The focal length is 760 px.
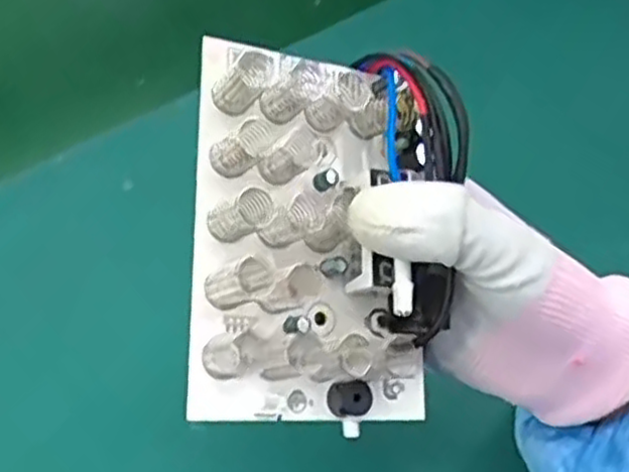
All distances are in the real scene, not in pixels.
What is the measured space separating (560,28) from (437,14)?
0.245 meters

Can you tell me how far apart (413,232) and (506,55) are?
819 millimetres

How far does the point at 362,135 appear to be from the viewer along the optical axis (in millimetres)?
279

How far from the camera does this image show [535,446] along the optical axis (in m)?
0.292

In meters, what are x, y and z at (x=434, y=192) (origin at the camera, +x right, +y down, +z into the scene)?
(0.038, -0.014, 0.243)

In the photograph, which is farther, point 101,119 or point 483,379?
point 101,119

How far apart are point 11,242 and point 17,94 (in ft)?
0.556

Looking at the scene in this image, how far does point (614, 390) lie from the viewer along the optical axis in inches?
10.56

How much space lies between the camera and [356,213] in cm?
24.1

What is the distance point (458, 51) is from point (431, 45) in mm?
54

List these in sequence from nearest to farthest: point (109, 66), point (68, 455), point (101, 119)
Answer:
point (68, 455) < point (101, 119) < point (109, 66)

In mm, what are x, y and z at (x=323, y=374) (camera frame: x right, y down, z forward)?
(3, 46, 254)

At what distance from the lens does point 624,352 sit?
10.25 inches

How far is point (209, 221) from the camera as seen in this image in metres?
0.248

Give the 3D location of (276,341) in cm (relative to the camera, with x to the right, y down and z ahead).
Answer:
(-1.3, 3.5, 25.0)

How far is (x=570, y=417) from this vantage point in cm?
28.0

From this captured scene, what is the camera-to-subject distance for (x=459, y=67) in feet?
3.643

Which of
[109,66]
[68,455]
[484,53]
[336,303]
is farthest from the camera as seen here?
[484,53]

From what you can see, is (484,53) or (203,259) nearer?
(203,259)

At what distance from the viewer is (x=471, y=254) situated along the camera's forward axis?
0.241 m

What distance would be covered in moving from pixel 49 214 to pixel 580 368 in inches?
10.98

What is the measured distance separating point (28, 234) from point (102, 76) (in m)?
0.153

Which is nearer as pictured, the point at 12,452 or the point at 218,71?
the point at 218,71
